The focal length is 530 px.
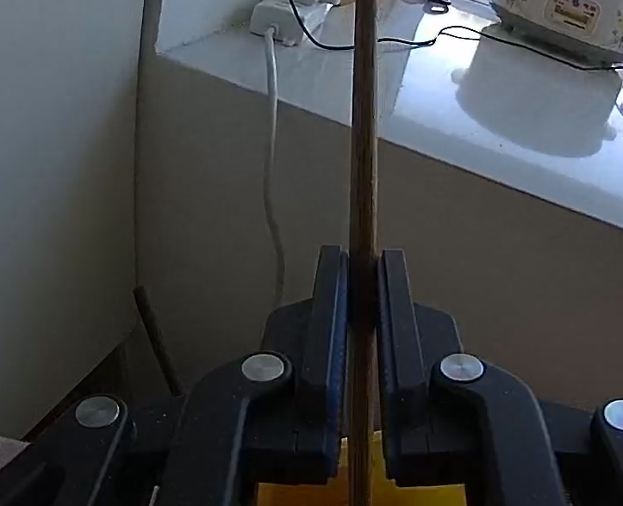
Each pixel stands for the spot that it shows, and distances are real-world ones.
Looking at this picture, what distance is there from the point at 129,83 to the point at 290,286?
20.6 cm

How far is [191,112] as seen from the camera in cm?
39.0

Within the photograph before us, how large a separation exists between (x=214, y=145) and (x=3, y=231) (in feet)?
0.57

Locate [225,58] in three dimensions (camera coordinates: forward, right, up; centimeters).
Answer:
(39.6, -7.0, 15.1)

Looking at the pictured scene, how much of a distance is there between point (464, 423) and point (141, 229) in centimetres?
44.8

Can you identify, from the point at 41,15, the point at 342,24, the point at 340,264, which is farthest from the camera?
the point at 342,24

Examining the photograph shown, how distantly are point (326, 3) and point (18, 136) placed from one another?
34.2cm

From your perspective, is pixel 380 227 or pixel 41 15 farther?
pixel 380 227

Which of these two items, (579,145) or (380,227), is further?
(579,145)

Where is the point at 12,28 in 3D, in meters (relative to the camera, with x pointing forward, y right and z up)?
(0.252, -0.177, 0.118)

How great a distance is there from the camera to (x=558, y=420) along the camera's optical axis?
75 mm

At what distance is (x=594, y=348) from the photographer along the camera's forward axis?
35.9 centimetres

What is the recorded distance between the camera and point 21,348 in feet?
1.28

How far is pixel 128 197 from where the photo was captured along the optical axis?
0.46 metres

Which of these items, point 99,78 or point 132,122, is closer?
point 99,78

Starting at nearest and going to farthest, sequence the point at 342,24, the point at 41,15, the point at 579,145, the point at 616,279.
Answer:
1. the point at 41,15
2. the point at 616,279
3. the point at 579,145
4. the point at 342,24

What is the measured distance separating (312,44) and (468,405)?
449 mm

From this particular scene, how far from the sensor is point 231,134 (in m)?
0.38

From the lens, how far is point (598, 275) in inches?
12.90

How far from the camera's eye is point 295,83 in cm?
38.3

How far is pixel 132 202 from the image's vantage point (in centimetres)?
46.3

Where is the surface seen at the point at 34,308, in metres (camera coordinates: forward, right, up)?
(0.388, -0.222, -0.055)

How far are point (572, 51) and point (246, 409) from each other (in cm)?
76.3
